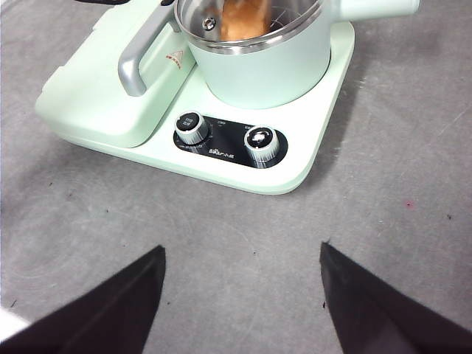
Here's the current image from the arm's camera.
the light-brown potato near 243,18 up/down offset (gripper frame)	0.10 m up.
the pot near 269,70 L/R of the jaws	Right.
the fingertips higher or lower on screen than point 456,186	Lower.
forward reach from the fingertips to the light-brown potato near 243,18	0.27 m.
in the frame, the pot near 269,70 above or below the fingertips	Above.
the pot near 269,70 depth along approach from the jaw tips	0.24 m.
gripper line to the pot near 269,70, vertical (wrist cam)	0.05 m up.
